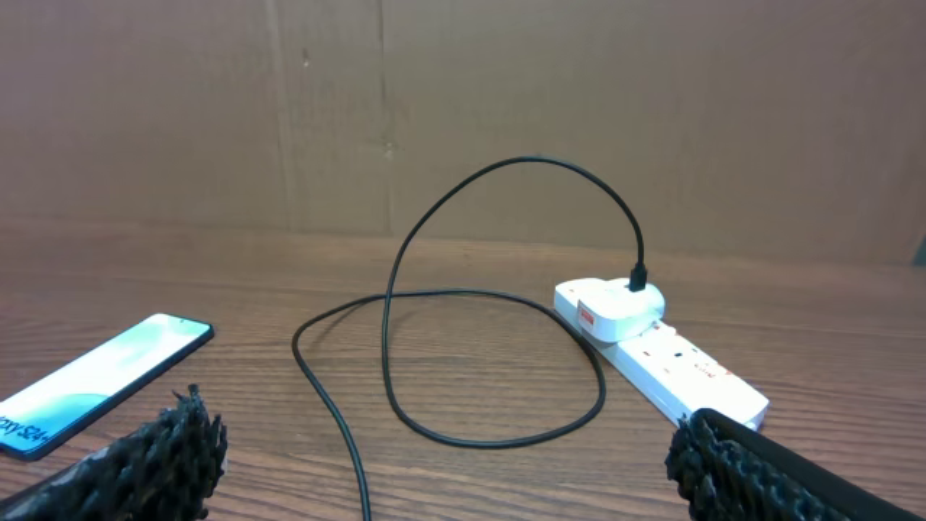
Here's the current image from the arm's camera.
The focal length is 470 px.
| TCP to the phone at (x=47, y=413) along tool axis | 7.3 in |
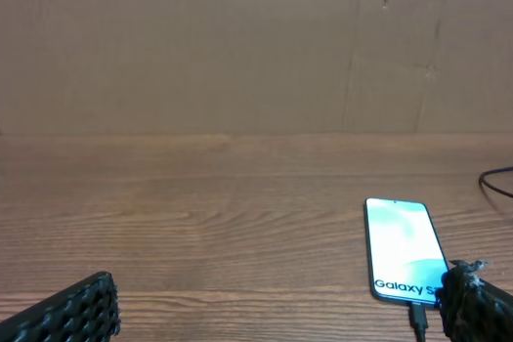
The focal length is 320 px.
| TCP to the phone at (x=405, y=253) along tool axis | 7.5 in |
